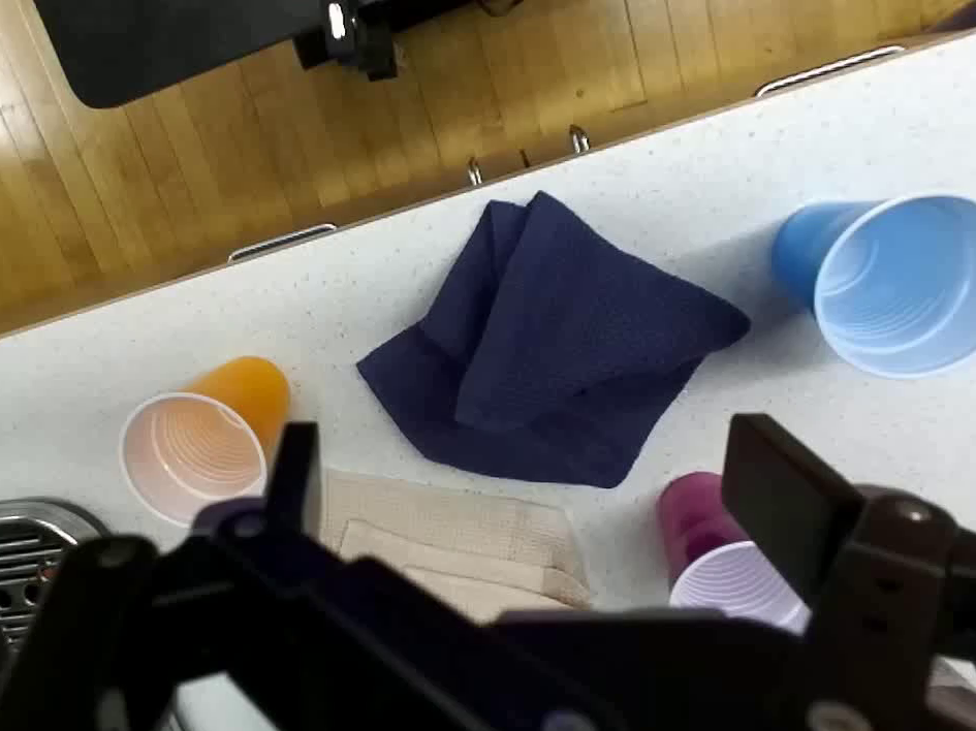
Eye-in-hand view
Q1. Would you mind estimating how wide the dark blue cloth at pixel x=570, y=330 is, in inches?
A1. 6.8 in

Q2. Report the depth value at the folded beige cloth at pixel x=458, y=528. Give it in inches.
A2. 22.3 in

